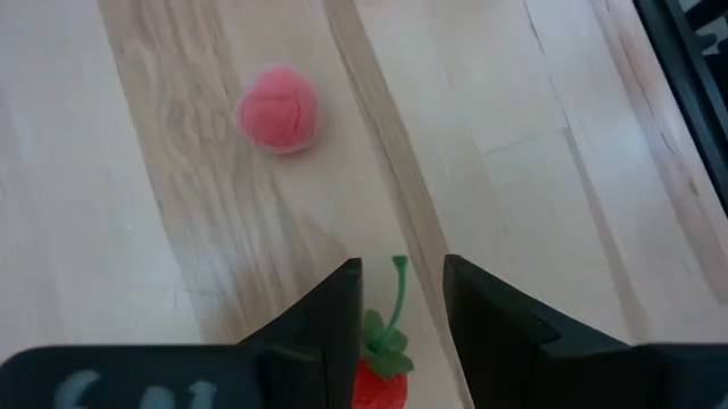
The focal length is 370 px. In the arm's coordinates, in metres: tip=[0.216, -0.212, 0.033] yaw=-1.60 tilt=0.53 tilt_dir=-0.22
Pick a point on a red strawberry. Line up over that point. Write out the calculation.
Red strawberry: at (381, 381)
Spot straight below the gripper: (382, 272)
Gap right in the picture ≈ -0.002 m
Gap up in the picture ≈ -0.040 m
Picture right, in the arm's axes = (cos(yaw), sin(yaw)) = (cos(-1.60), sin(-1.60)) = (-0.029, -1.000)
Picture up, in the arm's axes = (-sin(yaw), cos(yaw)) = (1.000, -0.029)
Move = gap right · picture right + gap up · picture up = -0.002 · (-0.029, -1.000) + (-0.040) · (1.000, -0.029) = (-0.040, 0.003) m
Goal = tip + move = (0.216, -0.212) + (-0.040, 0.003) = (0.176, -0.209) m
Length of the move = √((-0.040)² + 0.003²) = 0.040 m
Lined up to begin with (within 0.02 m)? 0.040 ≥ 0.02, so no
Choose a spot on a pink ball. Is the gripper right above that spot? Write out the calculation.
Pink ball: at (279, 108)
Spot straight below the gripper: (382, 272)
Gap right in the picture ≈ -0.040 m
Gap up in the picture ≈ 0.058 m
Picture right, in the arm's axes = (cos(yaw), sin(yaw)) = (cos(-1.60), sin(-1.60)) = (-0.029, -1.000)
Picture up, in the arm's axes = (-sin(yaw), cos(yaw)) = (1.000, -0.029)
Move = gap right · picture right + gap up · picture up = -0.040 · (-0.029, -1.000) + 0.058 · (1.000, -0.029) = (0.059, 0.038) m
Goal = tip + move = (0.216, -0.212) + (0.059, 0.038) = (0.275, -0.174) m
Length of the move = √(0.059² + 0.038²) = 0.070 m
Lined up (within 0.02 m)? 0.070 ≥ 0.02, so no
